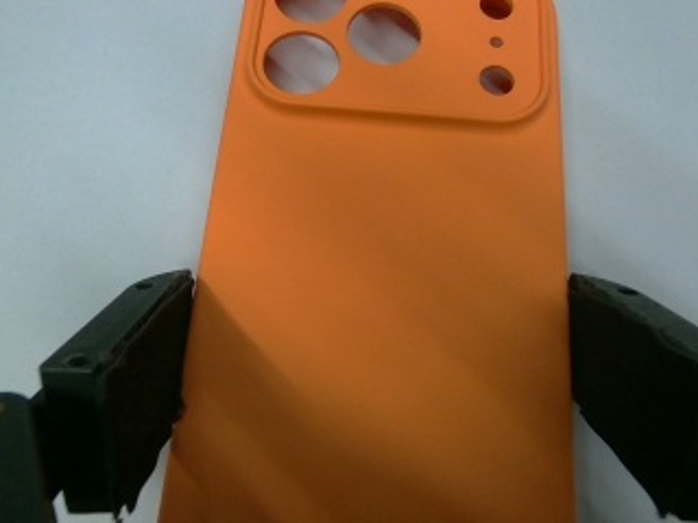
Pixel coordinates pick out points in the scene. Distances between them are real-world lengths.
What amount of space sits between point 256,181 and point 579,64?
0.092 meters

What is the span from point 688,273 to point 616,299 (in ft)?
0.158

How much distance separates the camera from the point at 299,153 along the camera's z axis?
0.297 ft

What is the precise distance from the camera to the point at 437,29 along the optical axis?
98mm

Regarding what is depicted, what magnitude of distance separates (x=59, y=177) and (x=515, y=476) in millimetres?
117

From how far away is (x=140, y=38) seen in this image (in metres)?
0.123

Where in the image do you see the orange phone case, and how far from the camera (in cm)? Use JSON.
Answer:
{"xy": [380, 284], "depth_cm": 8.5}

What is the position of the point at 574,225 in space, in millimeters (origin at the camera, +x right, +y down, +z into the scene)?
(52, -8, 112)

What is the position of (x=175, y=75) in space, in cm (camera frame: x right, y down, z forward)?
(-4.5, -4.8, 12.0)

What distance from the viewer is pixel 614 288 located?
0.081 m

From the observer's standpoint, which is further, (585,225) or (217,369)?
(585,225)

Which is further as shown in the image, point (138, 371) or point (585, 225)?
point (585, 225)

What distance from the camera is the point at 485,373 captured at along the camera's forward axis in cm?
8.2

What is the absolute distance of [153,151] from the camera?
0.115 meters

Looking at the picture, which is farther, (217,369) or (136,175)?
(136,175)

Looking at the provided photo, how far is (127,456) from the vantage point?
0.203ft

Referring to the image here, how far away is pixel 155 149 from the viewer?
0.376 feet

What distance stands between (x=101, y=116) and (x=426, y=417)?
105 millimetres
